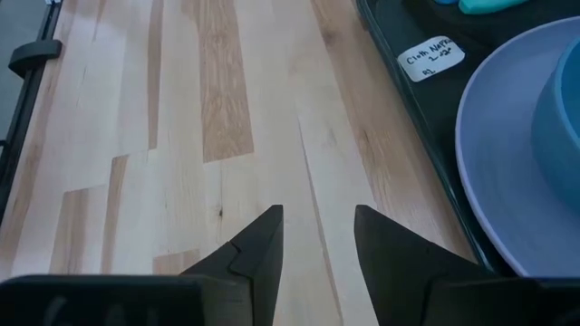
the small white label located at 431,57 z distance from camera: 26.3cm.
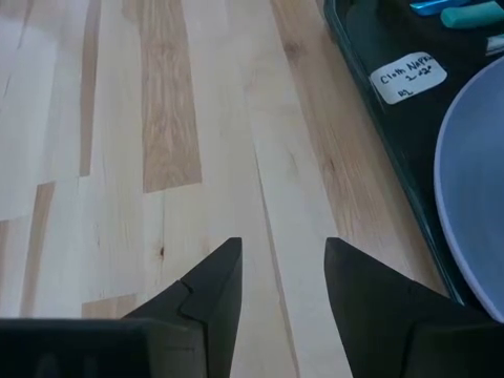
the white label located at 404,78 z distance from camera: 26.7cm.
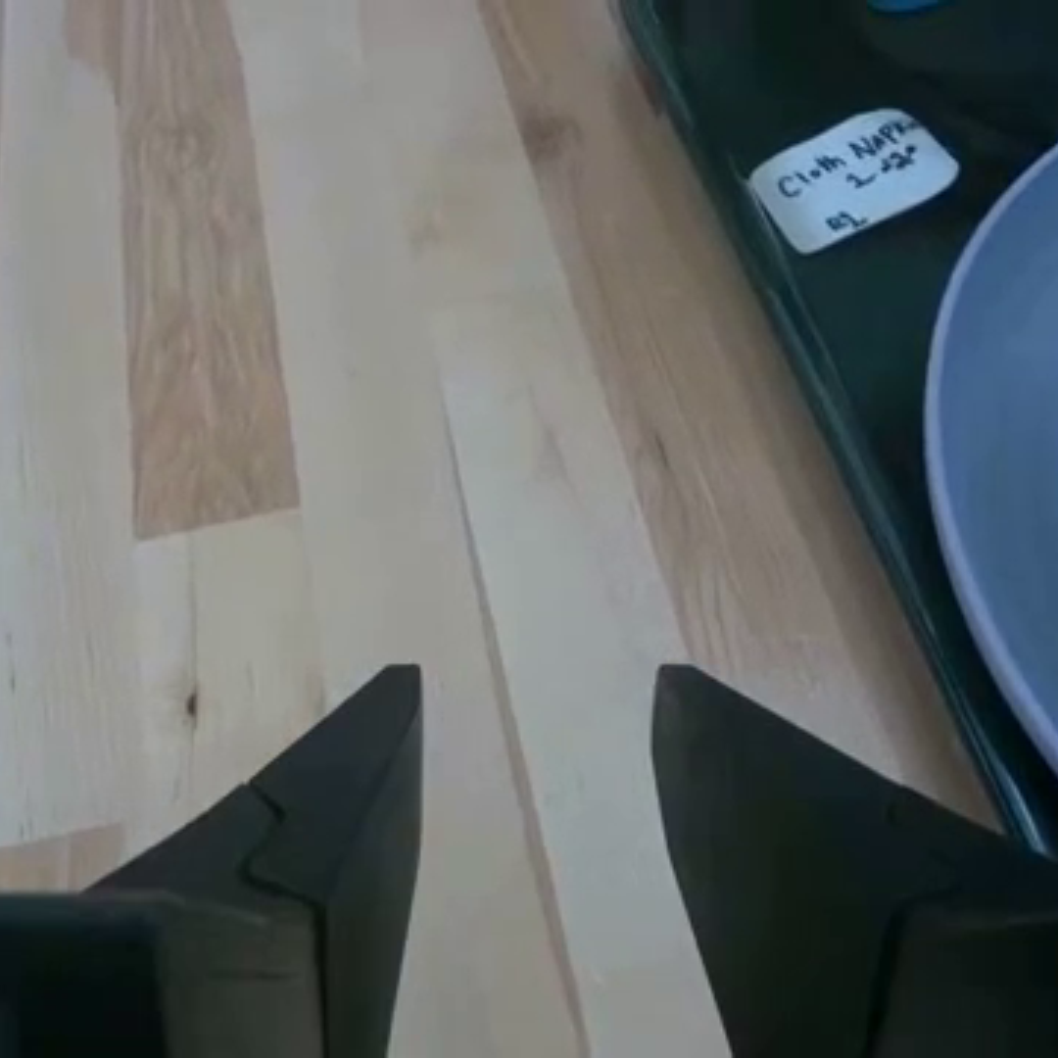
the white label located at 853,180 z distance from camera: 27.2cm.
